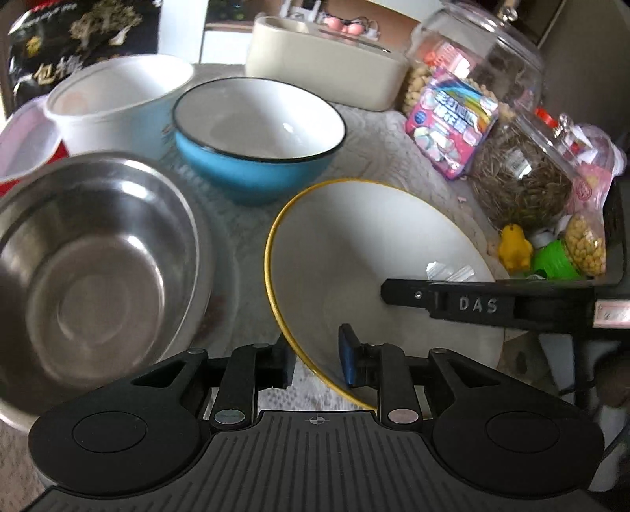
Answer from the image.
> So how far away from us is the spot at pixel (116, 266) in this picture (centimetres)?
16.8 centimetres
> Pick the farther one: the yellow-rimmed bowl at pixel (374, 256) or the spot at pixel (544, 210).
The spot at pixel (544, 210)
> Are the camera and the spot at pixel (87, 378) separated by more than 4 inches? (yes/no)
Yes
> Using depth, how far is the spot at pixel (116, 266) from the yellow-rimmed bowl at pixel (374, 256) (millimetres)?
180 millimetres
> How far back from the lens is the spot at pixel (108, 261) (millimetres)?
167 millimetres
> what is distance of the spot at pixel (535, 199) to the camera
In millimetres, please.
289 millimetres
